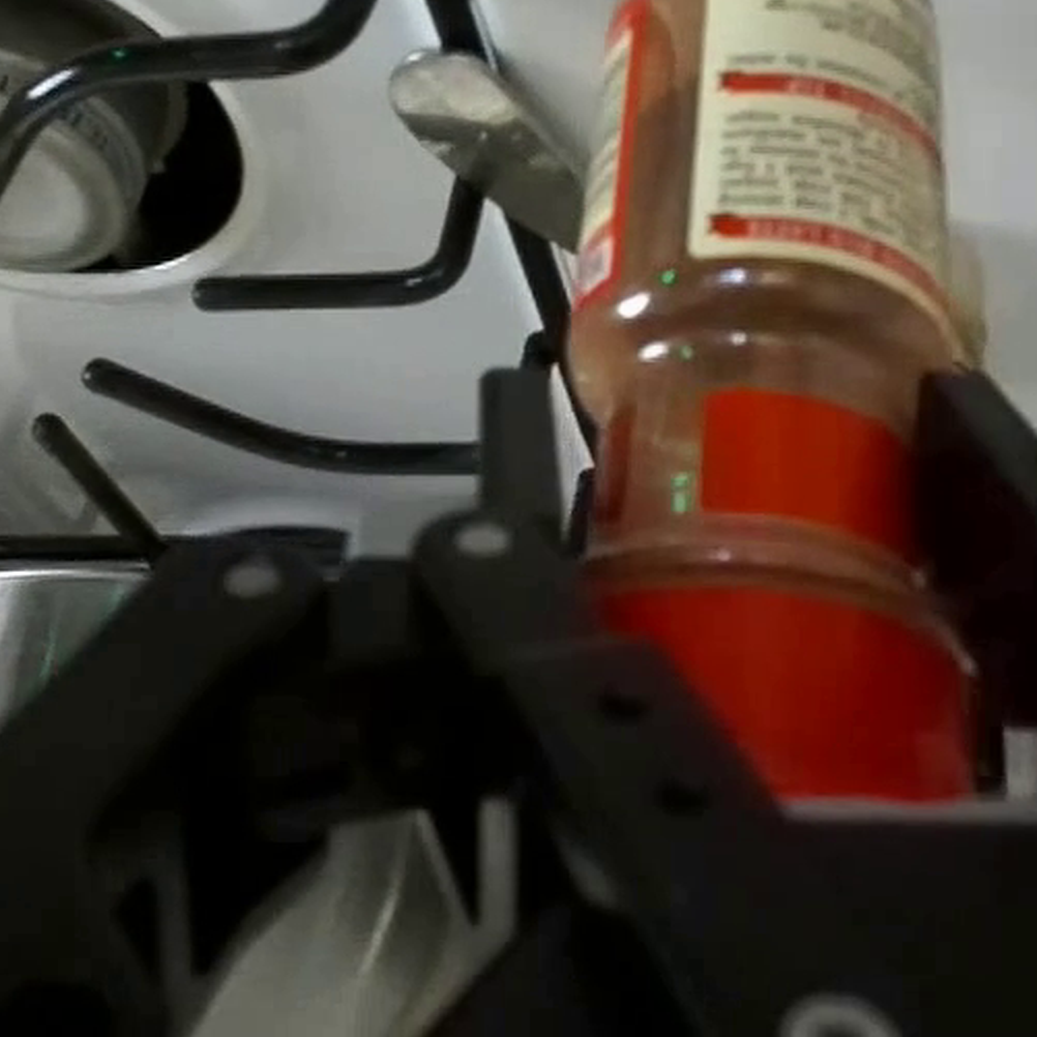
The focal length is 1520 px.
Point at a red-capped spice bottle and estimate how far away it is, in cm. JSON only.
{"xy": [764, 330], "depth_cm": 15.8}
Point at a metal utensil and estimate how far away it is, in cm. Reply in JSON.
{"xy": [462, 112], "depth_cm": 25.5}
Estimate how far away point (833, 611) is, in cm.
13.7
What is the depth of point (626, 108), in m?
0.19
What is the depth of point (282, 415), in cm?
39.5
